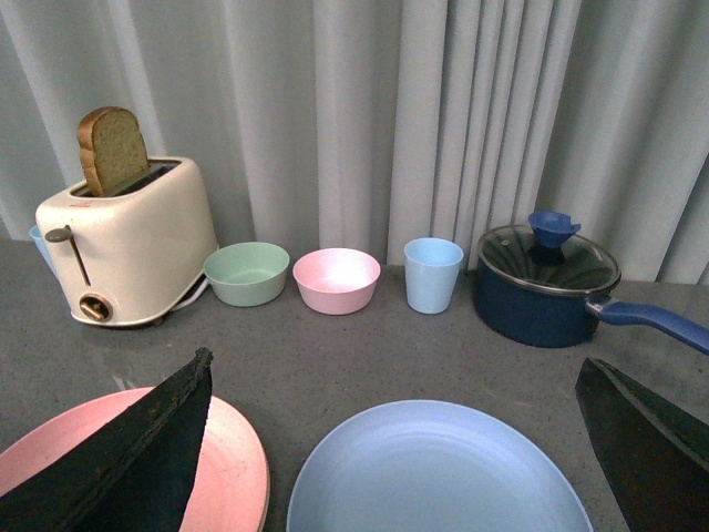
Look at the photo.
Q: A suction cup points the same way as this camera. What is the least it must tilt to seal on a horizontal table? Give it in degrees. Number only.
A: 60
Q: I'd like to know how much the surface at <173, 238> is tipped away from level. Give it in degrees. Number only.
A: 87
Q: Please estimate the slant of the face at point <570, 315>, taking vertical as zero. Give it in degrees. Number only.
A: 3
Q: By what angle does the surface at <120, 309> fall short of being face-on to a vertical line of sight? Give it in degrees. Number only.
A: 85
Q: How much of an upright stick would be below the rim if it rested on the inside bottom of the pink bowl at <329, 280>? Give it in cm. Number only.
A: 3.9
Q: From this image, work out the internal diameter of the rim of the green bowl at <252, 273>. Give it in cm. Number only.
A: 11.0
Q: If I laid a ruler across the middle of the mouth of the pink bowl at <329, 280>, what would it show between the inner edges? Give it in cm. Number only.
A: 11.3
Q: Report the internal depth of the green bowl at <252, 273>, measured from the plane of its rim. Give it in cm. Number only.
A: 3.6
